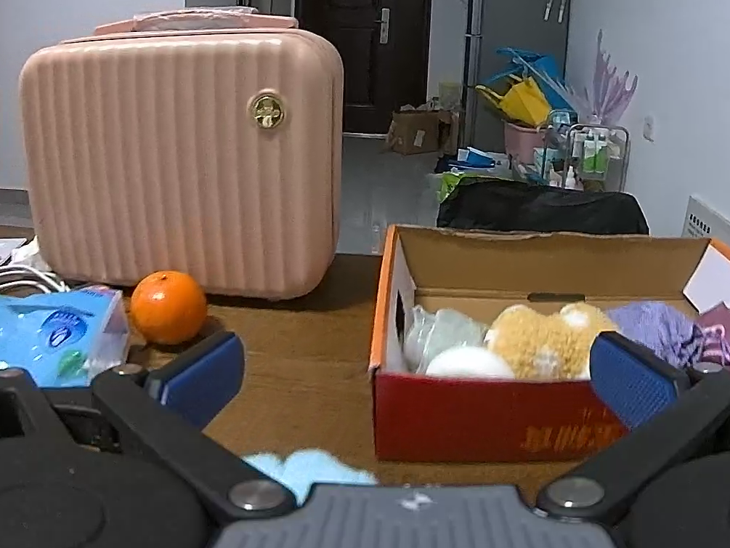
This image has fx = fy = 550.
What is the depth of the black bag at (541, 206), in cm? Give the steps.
Real size: about 46.5 cm
Edges: (442, 202), (641, 211)
Apparent size = sqrt((641 - 442)^2 + (211 - 202)^2) = 199 px
Distance = focal length * real size / apparent size = 550 * 46.5 / 199 = 128.5 cm
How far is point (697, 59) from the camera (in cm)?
143.4
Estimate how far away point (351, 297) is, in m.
0.500
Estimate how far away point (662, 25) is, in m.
1.663
